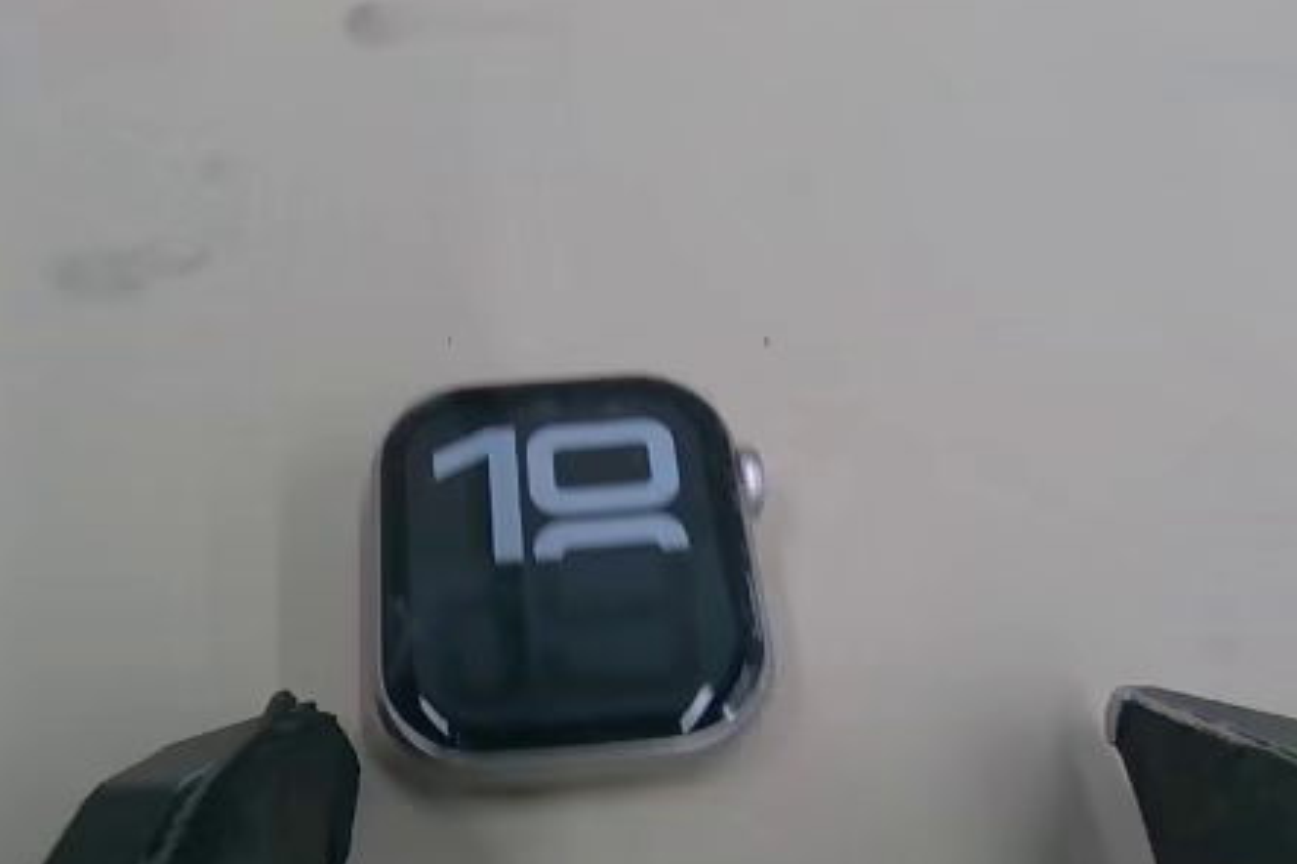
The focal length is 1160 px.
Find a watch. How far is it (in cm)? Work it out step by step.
Location: (563, 601)
Edge pixels: (375, 586), (755, 572)
Size in pixels = sqrt((755 - 375)^2 + (586 - 572)^2) = 380 px
Actual size: about 3.4 cm
Depth = focal length * actual size / size in pixels = 1160 * 3.4 / 380 = 10.4 cm
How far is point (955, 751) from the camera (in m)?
0.105
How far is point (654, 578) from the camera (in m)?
0.102
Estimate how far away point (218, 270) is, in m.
0.127
